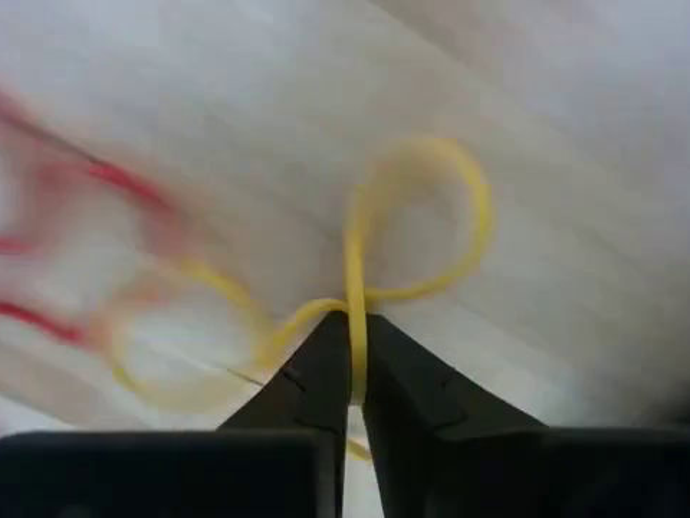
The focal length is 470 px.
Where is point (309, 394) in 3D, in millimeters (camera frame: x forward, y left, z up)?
(67, 5, -20)

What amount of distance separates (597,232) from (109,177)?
92 millimetres

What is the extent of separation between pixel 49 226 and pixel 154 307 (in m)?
0.027

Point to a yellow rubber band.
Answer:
[355,310]

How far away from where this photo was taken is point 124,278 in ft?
0.325

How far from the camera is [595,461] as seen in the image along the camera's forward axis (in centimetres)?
3.7

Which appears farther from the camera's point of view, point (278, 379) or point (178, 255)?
point (178, 255)

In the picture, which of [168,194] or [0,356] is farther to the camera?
[0,356]

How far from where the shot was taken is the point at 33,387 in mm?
118

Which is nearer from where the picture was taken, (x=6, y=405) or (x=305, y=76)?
(x=305, y=76)

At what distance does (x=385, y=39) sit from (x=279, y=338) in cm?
6.4

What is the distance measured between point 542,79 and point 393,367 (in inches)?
2.05

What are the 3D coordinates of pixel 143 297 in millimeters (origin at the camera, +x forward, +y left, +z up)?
(101, 45, -8)

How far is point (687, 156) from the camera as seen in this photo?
8.0 centimetres

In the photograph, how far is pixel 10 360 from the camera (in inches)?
4.46

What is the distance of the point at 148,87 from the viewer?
80 millimetres

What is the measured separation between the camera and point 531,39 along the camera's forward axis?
2.89 inches

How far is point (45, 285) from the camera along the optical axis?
10.1 centimetres
